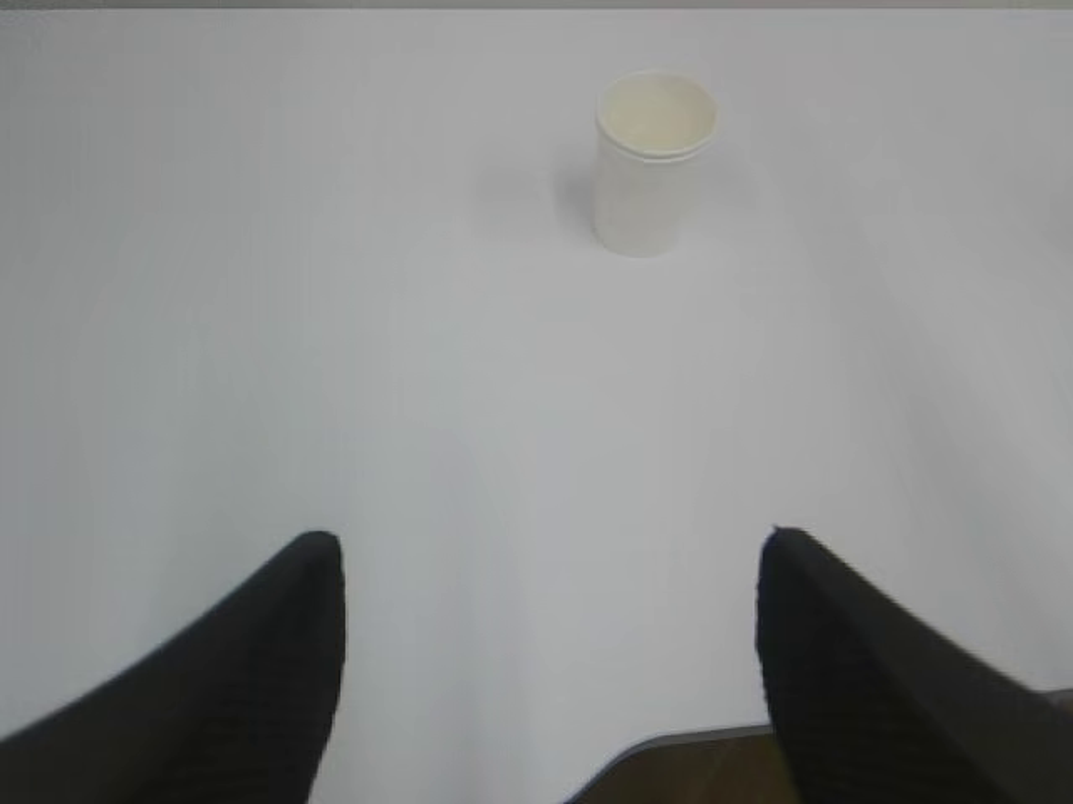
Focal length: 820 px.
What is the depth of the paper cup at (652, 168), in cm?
46.9
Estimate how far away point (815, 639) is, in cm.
9.6
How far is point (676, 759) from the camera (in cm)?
33.3
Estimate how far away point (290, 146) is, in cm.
55.2
